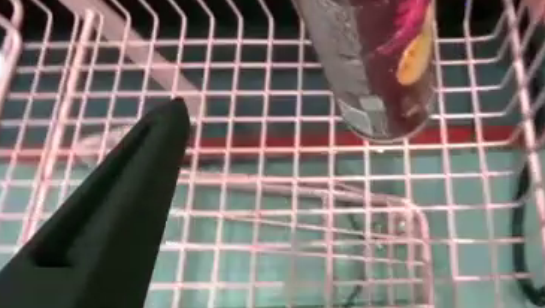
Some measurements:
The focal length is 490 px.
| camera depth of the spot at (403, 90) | 25.3 cm. |
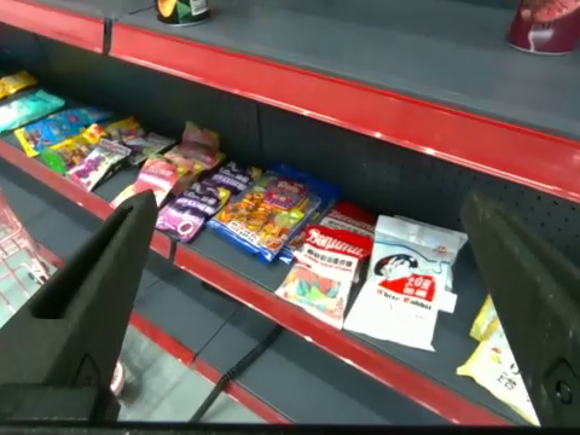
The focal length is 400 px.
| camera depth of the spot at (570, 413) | 8.1 cm. |
